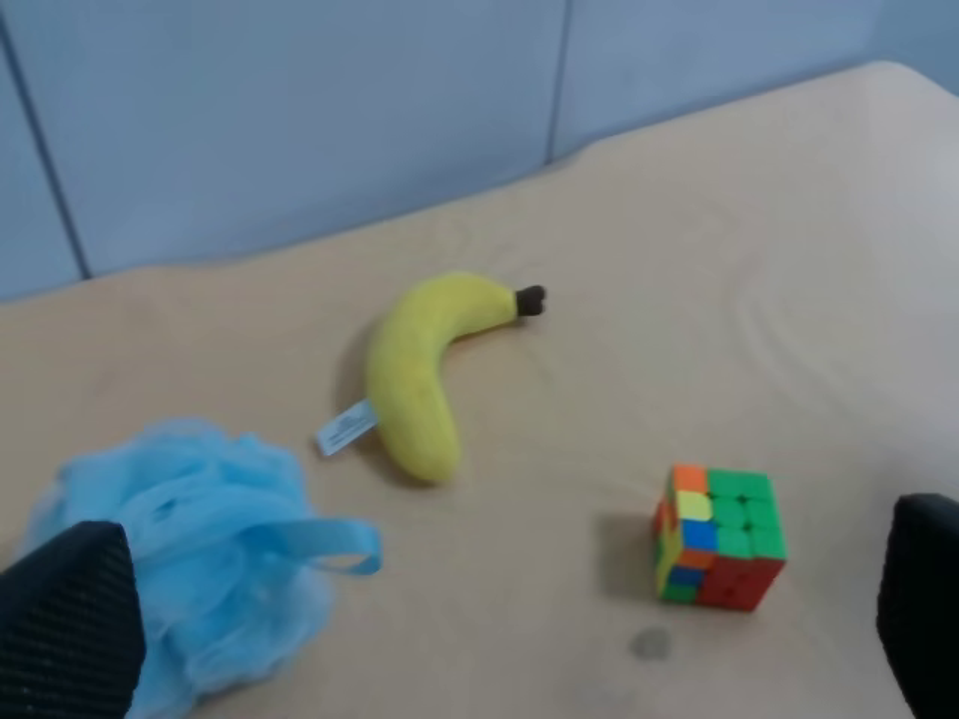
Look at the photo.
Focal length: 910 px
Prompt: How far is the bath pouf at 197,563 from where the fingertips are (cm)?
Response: roughly 31.9 cm

